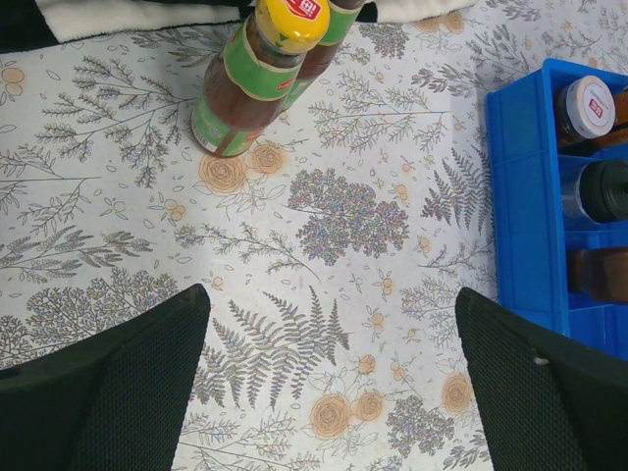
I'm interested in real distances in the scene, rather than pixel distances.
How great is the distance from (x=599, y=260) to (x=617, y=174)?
8.6 cm

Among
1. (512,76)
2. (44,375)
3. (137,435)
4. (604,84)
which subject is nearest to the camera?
(44,375)

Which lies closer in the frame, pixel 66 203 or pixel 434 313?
pixel 66 203

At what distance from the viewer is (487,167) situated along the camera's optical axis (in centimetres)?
47.4

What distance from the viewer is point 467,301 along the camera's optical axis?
0.442 feet

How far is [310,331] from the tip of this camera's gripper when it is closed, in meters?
0.239

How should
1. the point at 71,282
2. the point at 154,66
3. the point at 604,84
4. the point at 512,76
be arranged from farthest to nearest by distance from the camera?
the point at 512,76 → the point at 604,84 → the point at 154,66 → the point at 71,282

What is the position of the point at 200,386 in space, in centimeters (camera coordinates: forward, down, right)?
(34.1, 12.0, -9.0)

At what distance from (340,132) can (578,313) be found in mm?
373

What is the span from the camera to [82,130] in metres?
0.324

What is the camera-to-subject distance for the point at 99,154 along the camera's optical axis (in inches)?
12.87

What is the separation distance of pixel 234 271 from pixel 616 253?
36.5cm

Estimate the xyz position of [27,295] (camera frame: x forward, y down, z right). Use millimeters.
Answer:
(303, 42, -199)

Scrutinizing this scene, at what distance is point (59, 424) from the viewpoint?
70 mm

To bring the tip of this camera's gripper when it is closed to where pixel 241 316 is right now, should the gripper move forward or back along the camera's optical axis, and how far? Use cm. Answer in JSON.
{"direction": "forward", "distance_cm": 20.8}

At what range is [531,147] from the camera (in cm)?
41.9

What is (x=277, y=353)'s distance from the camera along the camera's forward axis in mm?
366

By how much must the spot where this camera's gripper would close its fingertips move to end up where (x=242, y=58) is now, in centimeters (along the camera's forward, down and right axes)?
(7.1, -11.1, -4.3)

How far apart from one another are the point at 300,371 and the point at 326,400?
1.49 inches

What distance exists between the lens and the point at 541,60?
1.715 feet

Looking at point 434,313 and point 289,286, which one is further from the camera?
point 434,313

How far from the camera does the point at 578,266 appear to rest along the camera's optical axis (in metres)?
0.411

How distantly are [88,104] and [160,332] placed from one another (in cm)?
28.2

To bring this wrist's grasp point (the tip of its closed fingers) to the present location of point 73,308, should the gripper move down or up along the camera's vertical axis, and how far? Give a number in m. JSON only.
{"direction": "down", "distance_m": 0.032}

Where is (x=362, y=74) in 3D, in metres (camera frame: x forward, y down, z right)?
(0.420, -0.161, 0.049)

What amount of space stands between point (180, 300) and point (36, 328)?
0.238m

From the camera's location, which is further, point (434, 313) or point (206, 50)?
point (434, 313)
